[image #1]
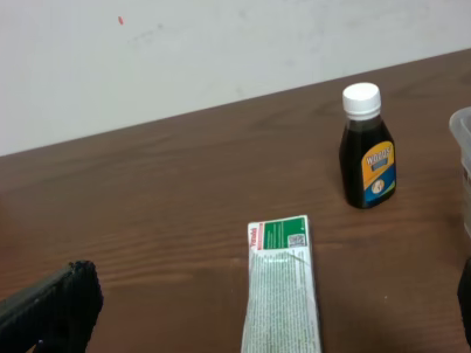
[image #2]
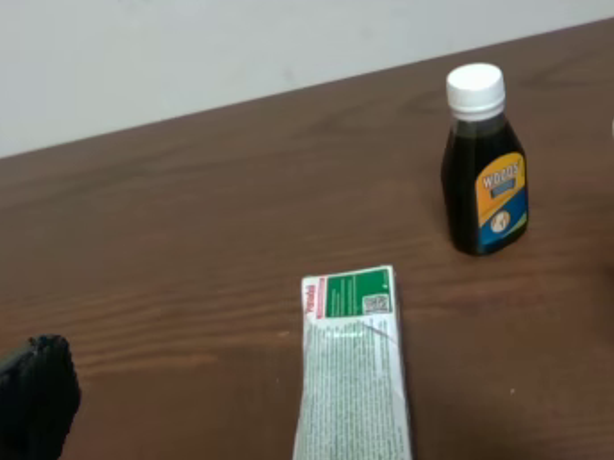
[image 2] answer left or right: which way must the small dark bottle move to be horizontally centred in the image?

Left

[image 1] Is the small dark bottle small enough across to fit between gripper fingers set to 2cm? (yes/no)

No

